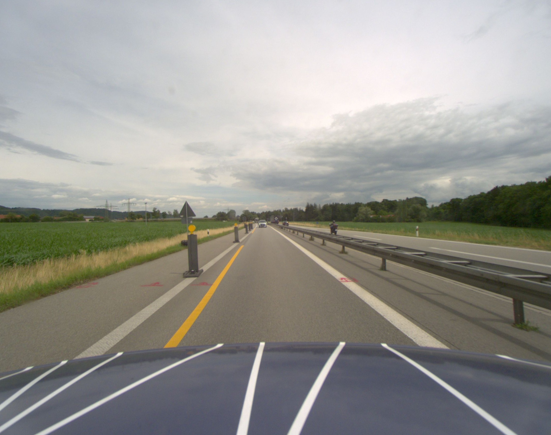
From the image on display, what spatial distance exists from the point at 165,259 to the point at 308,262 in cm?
646

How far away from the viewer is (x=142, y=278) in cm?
699

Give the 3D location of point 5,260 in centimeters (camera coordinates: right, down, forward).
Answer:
(-2001, 316, 1631)

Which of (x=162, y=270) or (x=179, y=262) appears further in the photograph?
(x=179, y=262)

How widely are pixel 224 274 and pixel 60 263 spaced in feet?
52.3

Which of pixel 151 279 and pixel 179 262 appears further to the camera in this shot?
pixel 179 262

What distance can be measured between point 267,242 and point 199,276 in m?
11.6

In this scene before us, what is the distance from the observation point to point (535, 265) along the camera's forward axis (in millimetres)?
9376

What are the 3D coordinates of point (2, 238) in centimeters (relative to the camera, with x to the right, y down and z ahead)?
(-3767, 294, 3044)

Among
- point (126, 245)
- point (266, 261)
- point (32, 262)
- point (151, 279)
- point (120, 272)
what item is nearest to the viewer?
point (151, 279)

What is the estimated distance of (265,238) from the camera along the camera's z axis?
73.5 feet

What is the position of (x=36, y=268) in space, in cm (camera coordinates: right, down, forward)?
(-1586, 332, 1466)

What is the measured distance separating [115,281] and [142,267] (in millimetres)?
2221

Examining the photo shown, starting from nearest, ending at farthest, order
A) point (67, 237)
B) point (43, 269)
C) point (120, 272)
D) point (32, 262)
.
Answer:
1. point (120, 272)
2. point (43, 269)
3. point (32, 262)
4. point (67, 237)

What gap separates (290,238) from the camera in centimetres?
2201

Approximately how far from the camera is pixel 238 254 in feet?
38.9

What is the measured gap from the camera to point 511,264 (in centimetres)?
974

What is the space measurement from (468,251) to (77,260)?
2599cm

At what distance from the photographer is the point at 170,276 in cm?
726

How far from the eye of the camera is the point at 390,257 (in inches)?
261

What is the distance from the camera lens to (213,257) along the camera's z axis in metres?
11.0

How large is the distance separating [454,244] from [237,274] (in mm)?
16148

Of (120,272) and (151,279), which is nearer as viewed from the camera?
(151,279)
